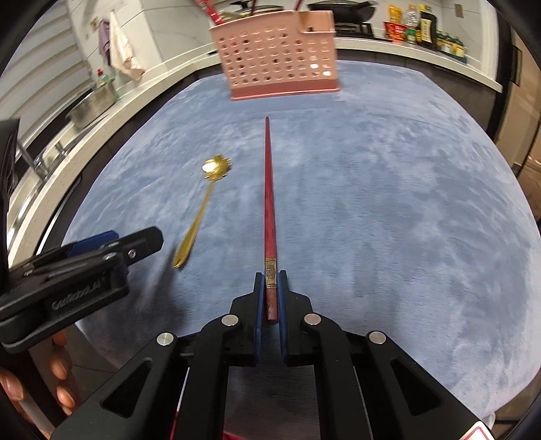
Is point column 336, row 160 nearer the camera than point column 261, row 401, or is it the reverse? Point column 261, row 401.
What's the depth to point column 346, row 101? The depth is 24.9cm.
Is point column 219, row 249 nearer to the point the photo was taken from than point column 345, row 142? yes
